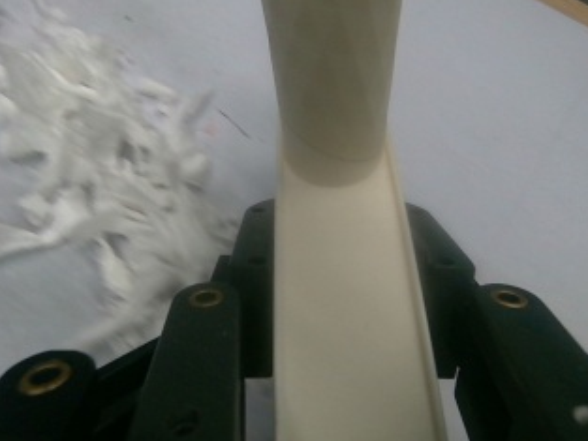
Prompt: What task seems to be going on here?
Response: It may be clearing up the white scraps, though the photo alone doesn't make that certain.

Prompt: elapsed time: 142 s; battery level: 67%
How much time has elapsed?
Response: 142 seconds have elapsed.

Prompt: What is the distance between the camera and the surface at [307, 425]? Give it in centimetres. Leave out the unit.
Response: 6.3

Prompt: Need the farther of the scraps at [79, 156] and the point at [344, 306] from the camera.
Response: scraps

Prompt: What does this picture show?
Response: A close view of black gripper parts around a cream-coloured piece with a rounded upright part, above a pale surface with a heap of white scraps on the left.

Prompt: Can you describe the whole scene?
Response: A long, flat cream piece runs up from the bottom of the photo to a rounded cream upright, with black gripper parts fitted with brass-coloured rings on both sides. Behind them is a pale bluish-grey surface with a blurry heap of white, shredded-looking scraps on the left. A bit of brown edge shows in the top right corner.

